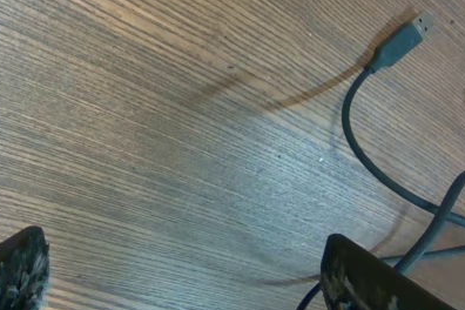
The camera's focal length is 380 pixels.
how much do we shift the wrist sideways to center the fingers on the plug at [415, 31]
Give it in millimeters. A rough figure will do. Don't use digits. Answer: One hundred thirty-seven millimetres to the right
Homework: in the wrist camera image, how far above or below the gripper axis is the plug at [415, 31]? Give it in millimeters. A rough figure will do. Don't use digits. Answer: Eighteen millimetres up
